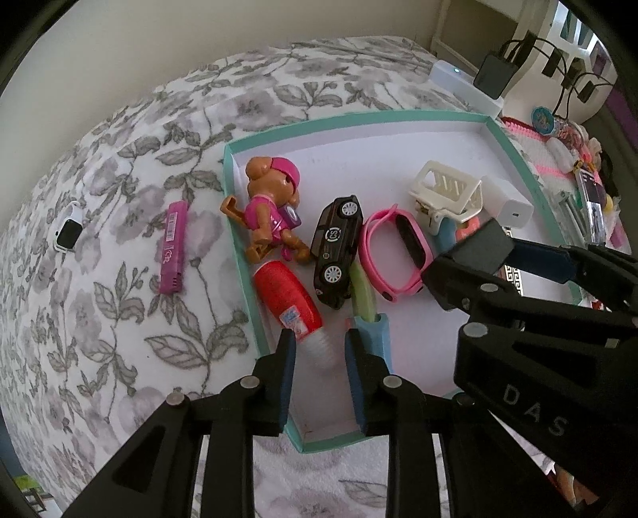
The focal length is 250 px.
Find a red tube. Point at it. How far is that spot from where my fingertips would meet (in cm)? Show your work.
Where the fingertips would meet: pixel (317, 337), depth ≈ 13.1 cm
Red tube: pixel (288, 302), depth ≈ 14.8 cm
Forward = object depth - fingertip depth = 14.8 - 13.1 = 1.7 cm
Right of the fingertips ≈ -1.8 cm
Down from the fingertips ≈ -1.7 cm
Distance = √(forward² + right² + down²) = √(1.7² + (-1.8)² + (-1.7)²) = 3.0 cm
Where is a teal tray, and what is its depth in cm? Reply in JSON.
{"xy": [351, 117], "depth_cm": 18.2}
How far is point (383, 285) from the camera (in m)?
0.149
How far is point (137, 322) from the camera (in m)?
0.167
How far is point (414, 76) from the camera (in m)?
0.248
